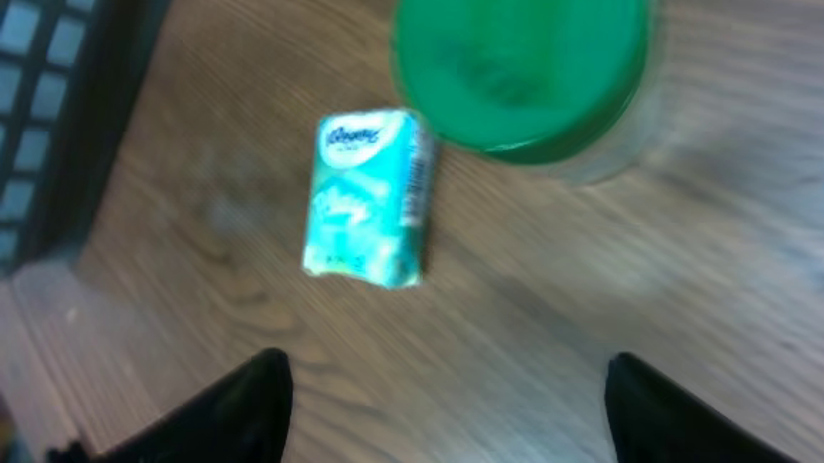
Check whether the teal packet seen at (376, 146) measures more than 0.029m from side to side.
yep
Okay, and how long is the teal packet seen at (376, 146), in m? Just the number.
0.072
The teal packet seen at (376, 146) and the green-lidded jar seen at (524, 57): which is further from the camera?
teal packet
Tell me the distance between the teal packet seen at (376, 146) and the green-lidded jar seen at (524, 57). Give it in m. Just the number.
0.100
